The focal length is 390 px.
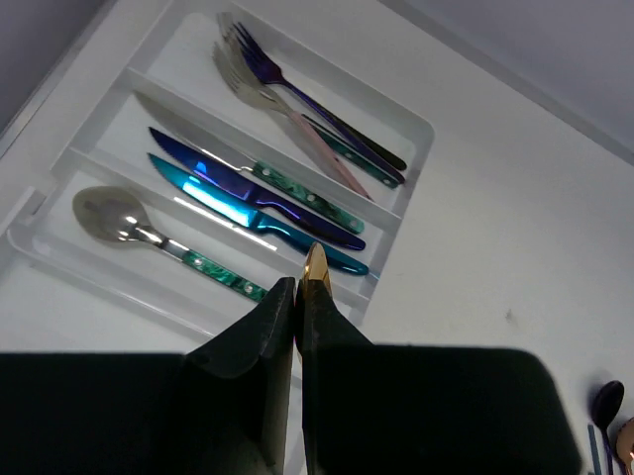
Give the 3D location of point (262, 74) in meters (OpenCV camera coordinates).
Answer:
(-0.047, -0.158, 0.359)

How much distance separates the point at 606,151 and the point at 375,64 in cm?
31.4

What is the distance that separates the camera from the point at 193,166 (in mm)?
331

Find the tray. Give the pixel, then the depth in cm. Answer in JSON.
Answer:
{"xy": [421, 130], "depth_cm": 38.0}

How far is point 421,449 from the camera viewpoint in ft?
0.096

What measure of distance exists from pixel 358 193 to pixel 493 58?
0.262m

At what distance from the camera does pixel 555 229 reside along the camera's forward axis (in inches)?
16.94

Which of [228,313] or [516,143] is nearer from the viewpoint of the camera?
[228,313]

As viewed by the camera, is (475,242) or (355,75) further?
(475,242)

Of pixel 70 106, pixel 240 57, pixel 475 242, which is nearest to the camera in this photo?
pixel 70 106

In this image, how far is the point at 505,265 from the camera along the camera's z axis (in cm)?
40.5

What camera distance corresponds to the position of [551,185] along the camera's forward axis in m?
0.440

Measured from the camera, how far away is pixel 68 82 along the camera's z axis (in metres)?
0.318

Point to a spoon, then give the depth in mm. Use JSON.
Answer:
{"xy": [104, 212], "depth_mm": 307}

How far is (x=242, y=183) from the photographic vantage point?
33.7 cm

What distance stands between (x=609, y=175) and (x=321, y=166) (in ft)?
1.217

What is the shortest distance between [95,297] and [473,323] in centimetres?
34.1

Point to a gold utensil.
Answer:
[315,265]

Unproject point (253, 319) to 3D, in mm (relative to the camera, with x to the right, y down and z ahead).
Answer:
(-16, 20, 101)

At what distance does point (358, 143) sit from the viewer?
372mm
